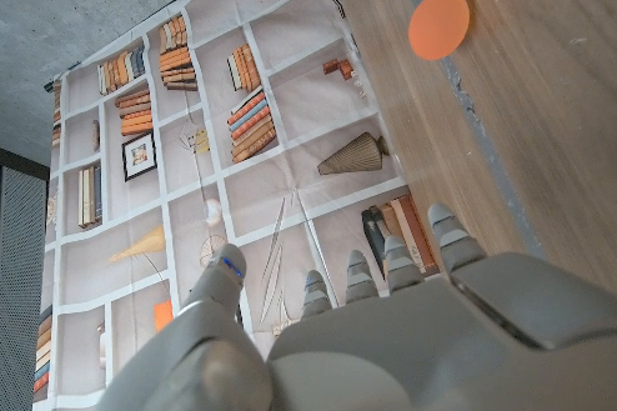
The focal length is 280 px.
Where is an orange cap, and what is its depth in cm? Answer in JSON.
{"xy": [439, 25], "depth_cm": 21.0}
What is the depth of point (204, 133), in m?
0.629
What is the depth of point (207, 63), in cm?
68.6
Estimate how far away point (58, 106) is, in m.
0.805
